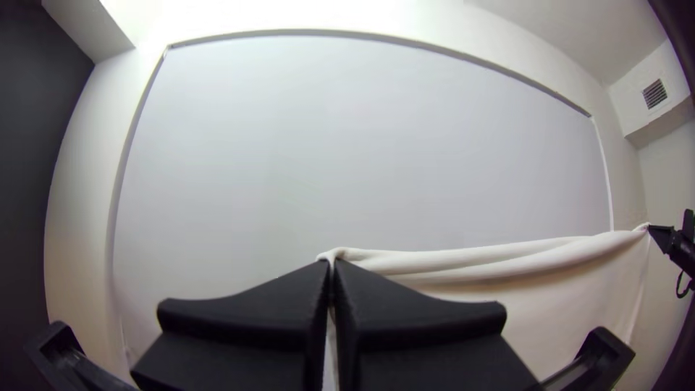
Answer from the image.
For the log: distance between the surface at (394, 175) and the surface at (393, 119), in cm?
14.9 cm

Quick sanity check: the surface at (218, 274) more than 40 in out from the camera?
No

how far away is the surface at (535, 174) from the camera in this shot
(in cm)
56.5 cm

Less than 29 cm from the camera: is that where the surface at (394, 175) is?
No

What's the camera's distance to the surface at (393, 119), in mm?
602 mm

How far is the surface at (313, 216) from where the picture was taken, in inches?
22.4 in

